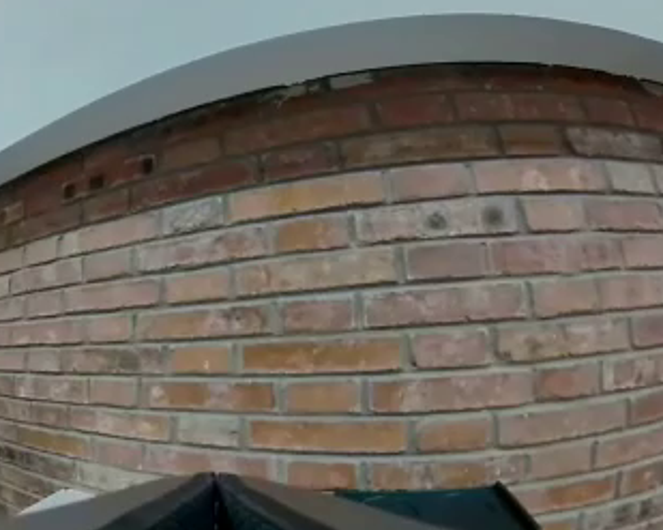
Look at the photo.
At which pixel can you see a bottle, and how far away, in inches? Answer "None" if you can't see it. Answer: None
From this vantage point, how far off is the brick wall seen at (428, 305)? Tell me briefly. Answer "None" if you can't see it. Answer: Its depth is about 18.5 inches.
